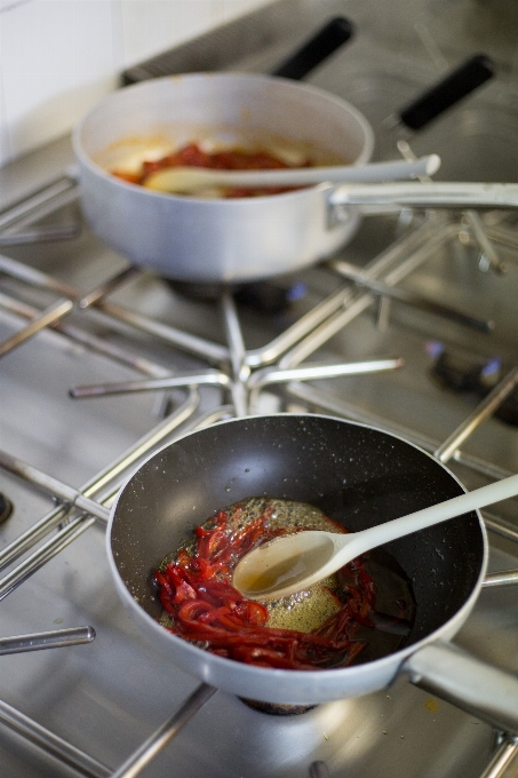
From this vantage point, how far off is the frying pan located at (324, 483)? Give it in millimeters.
970
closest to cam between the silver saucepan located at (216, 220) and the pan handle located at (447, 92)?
silver saucepan
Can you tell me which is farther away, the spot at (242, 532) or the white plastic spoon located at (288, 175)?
white plastic spoon located at (288, 175)
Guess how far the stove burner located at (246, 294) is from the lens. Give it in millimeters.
1235
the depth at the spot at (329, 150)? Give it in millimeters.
1291
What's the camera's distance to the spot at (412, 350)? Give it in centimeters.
118.3
